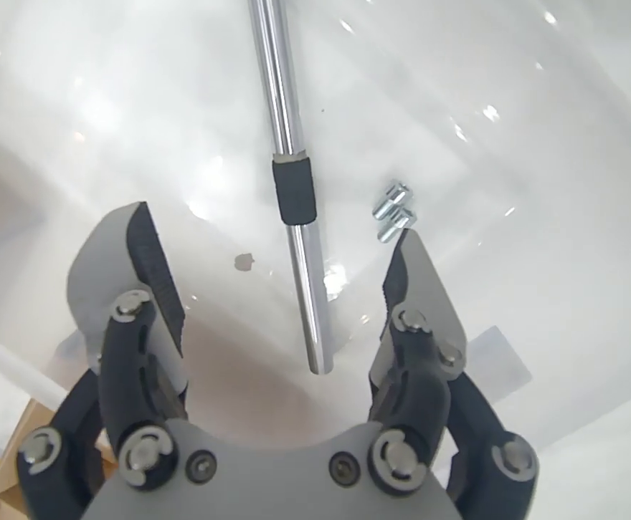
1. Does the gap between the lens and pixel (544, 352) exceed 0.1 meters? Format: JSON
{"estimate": true}
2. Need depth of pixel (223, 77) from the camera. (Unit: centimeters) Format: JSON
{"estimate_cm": 16}
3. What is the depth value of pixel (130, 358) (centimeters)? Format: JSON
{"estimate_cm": 7}
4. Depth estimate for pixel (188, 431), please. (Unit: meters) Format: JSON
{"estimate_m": 0.07}
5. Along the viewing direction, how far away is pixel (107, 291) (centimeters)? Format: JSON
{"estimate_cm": 9}
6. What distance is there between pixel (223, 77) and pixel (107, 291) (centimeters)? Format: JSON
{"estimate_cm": 12}
